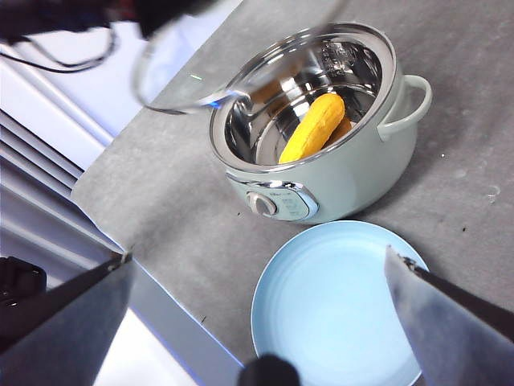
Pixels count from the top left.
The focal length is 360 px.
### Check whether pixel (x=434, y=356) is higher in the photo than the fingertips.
no

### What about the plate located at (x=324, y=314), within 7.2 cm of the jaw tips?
yes

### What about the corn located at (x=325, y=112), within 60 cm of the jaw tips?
yes

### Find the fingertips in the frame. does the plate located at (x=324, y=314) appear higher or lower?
lower

